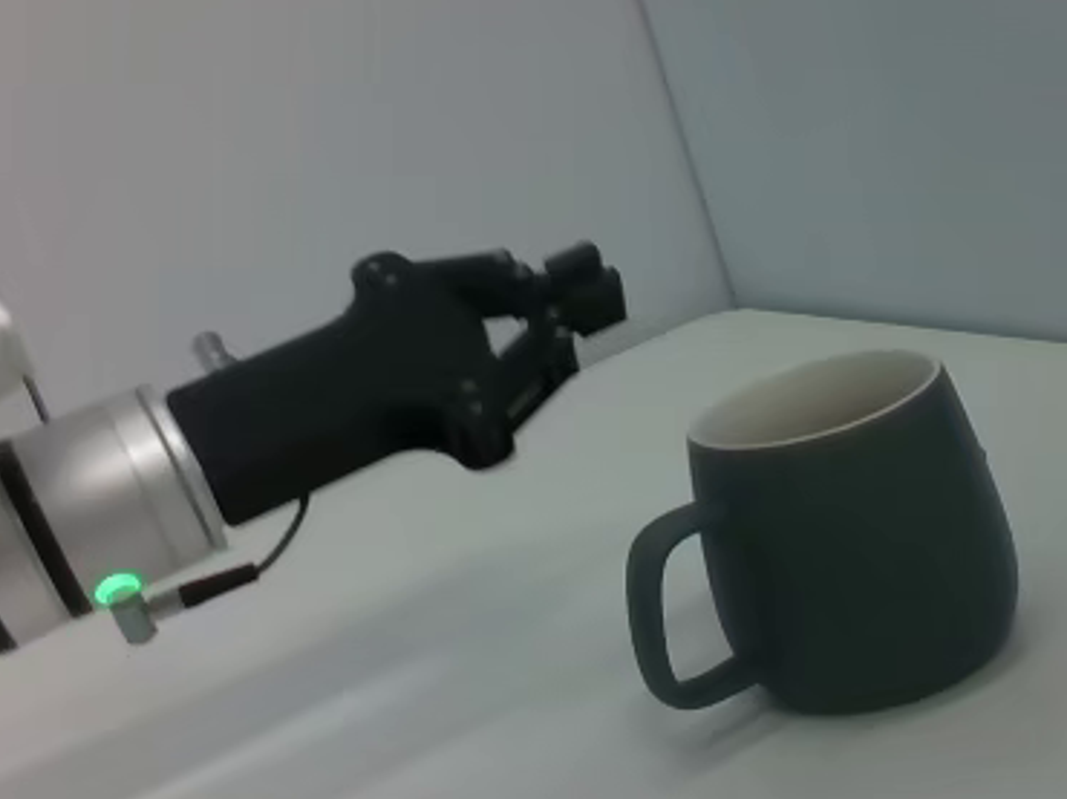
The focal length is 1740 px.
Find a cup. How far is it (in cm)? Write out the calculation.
Pixel: (849, 520)
Endpoints: (628, 591), (997, 498)
Apparent size = sqrt((997 - 628)^2 + (591 - 498)^2) = 381 px
Real size: about 11.5 cm
Depth = focal length * real size / apparent size = 1740 * 11.5 / 381 = 52.5 cm
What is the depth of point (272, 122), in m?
0.892
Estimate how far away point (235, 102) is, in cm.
88.2
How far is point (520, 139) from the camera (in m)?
0.959
